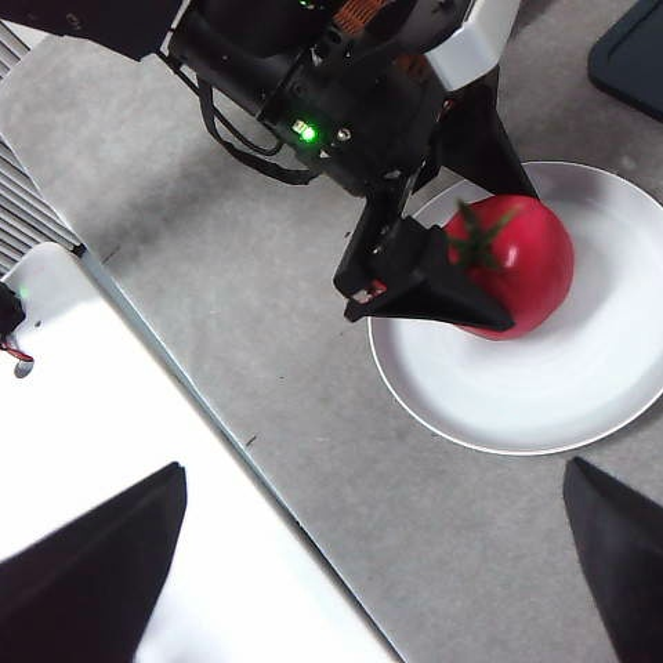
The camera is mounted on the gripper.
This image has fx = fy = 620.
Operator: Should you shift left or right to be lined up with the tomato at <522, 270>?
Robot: That's right.
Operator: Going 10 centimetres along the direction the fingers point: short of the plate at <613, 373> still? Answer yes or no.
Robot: yes
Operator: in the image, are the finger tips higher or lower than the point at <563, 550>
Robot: In the image, the finger tips appear higher than the point at <563, 550>.
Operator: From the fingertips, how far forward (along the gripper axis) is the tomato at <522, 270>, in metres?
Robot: 0.201 metres ahead.
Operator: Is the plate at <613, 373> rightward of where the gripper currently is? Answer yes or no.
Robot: yes
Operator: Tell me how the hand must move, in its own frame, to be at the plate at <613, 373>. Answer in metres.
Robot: Move the gripper 0.129 metres to the right, 0.073 metres down and 0.204 metres forward.
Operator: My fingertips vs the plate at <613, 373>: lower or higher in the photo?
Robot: In the photo, the fingertips appear lower than the plate at <613, 373>.
